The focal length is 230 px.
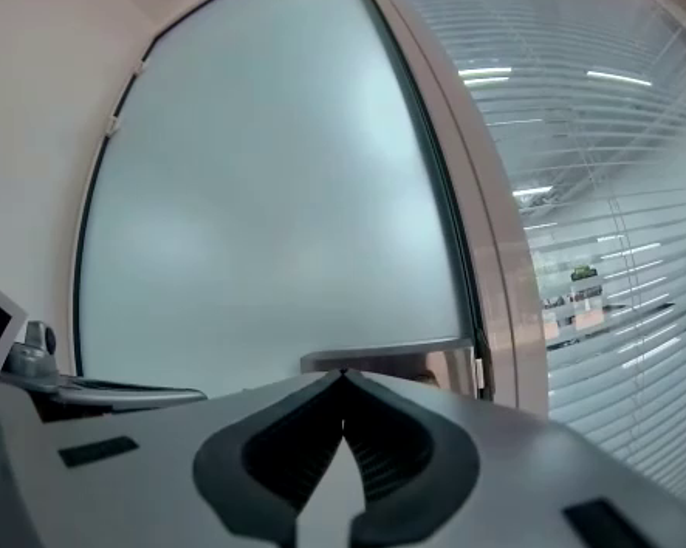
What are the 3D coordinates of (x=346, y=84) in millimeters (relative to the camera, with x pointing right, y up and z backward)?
(4, 296, -298)

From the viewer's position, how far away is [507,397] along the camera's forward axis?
180mm

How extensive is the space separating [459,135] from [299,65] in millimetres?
325

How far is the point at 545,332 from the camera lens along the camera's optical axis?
184 mm

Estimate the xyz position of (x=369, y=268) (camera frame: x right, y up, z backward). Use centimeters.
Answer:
(2.9, 0.6, -25.7)

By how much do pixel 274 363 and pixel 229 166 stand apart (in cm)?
29.7

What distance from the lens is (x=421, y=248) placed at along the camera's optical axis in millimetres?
245

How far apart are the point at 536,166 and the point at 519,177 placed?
0.103ft

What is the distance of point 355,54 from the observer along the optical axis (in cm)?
30.0

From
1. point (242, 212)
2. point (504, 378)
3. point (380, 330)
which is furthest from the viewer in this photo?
point (242, 212)

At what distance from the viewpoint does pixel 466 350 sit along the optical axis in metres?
0.196

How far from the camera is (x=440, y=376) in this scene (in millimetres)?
196

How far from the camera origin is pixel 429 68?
23.1cm

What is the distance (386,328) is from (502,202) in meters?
0.176

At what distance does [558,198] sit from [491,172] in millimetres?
88

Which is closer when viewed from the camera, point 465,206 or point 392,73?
point 465,206

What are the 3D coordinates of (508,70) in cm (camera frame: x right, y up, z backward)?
(23.4, 28.0, -21.3)

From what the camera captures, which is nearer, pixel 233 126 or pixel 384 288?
pixel 384 288

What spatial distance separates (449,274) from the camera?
0.235 metres

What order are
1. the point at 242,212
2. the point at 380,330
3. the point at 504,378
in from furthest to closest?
the point at 242,212 > the point at 380,330 > the point at 504,378

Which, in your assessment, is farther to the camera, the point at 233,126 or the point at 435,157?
the point at 233,126

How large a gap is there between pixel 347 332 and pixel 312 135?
0.889 feet

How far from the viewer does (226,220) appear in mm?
311
